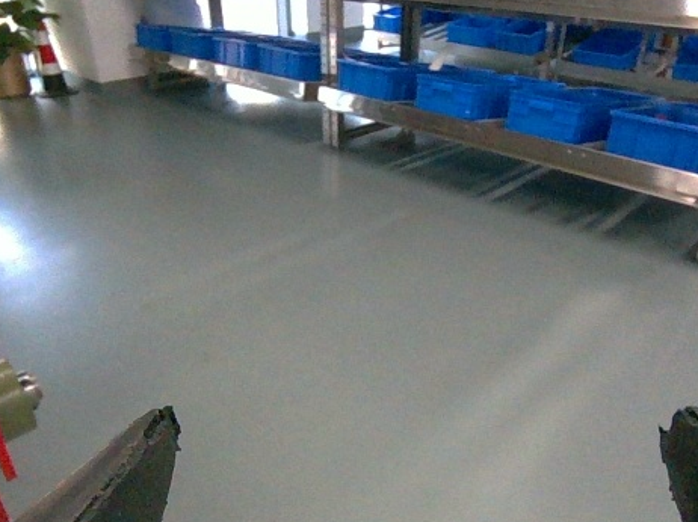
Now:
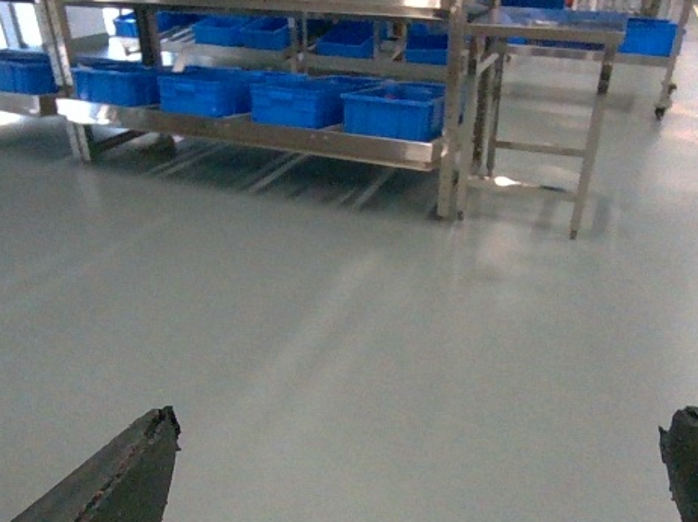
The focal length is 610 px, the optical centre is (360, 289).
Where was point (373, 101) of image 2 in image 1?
[648, 122]
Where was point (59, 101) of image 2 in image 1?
[321, 89]
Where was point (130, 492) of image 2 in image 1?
on the gripper
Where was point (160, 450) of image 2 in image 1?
on the gripper
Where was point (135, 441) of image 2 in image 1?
on the gripper
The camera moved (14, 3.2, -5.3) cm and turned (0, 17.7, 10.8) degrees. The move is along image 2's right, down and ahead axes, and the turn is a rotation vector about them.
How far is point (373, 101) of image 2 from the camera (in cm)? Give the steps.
Match in image 1: (648, 122)
Lens distortion: small
With the camera's turn undone = (648, 122) rotated by (0, -17.7, -10.8) degrees = (410, 105)
Parallax in x = 410 - 373 = 37 px
Pixels from centre = 410 - 360 = 50 px
Depth = (focal length * move right - pixels from centre * move ahead) / parallax = (610 * 14 - 50 * (-5.3)) / 37 = (8540 - (-265)) / 37 = 8805 / 37 = 238.0 cm
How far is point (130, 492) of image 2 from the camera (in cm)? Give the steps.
Match in image 1: it moves with the camera, so can't triangulate
Depth: about 8.1 cm
